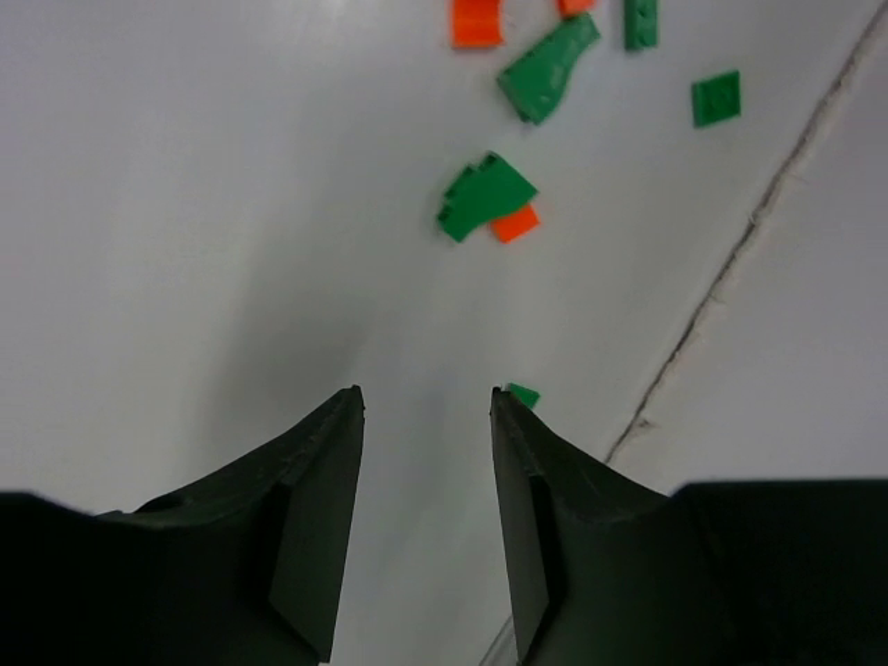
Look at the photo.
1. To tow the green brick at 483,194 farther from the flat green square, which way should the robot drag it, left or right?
Left.
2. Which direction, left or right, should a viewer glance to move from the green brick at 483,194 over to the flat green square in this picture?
Right.
